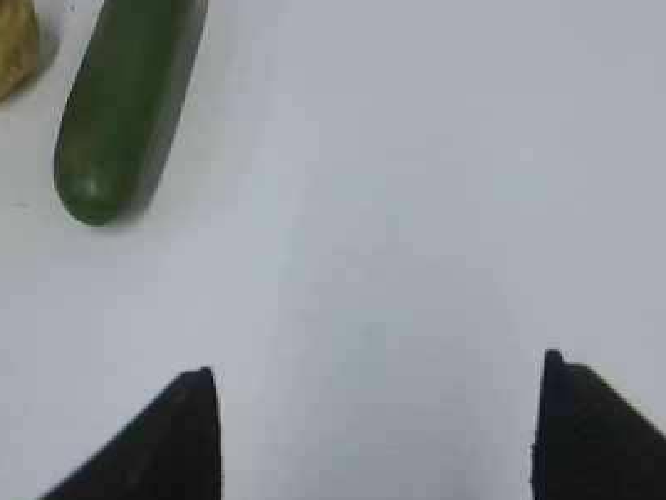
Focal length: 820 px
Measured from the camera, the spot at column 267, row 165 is 41.9 centimeters away.
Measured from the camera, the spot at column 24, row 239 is 38.9 centimeters away.
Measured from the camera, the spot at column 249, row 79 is 45.0 centimeters away.
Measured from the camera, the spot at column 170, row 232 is 39.4 centimeters away.
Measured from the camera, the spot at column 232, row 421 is 34.3 centimeters away.
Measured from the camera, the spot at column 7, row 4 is 40.0 centimeters away.
